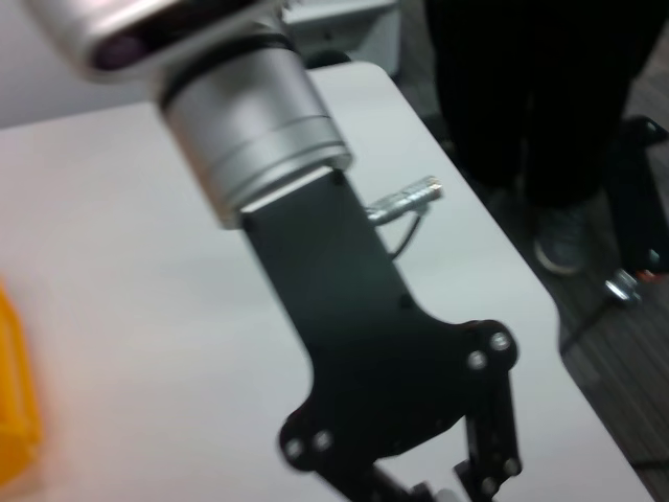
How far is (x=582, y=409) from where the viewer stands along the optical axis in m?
0.418

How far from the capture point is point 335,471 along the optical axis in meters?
0.163

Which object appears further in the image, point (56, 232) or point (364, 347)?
point (56, 232)

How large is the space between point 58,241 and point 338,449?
1.506 ft

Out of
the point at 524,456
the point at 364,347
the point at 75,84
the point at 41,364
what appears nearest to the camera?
the point at 364,347

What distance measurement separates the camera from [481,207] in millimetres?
562

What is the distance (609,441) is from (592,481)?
0.103 ft

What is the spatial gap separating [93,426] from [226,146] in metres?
0.328

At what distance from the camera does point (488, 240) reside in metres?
0.533

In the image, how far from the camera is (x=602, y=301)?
1.578m

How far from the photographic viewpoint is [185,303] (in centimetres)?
49.5

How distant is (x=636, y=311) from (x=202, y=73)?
160.8 centimetres

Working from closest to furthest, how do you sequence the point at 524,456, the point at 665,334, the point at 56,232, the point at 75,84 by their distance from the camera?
the point at 524,456 < the point at 56,232 < the point at 75,84 < the point at 665,334

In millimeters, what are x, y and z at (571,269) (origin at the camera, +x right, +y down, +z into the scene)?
(603, 39, 1589)

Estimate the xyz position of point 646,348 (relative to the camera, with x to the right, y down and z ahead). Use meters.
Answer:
(0.733, 0.220, 1.481)

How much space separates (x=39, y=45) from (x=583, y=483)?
67.2cm

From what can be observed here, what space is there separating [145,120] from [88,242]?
0.601ft

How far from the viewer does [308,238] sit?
16.0 centimetres

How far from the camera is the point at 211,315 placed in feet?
1.593

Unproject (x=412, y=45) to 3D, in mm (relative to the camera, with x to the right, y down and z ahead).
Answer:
(317, -780, 2399)

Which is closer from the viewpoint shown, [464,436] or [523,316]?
[464,436]

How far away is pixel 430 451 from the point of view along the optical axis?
0.399m

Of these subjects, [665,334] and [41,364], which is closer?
[41,364]
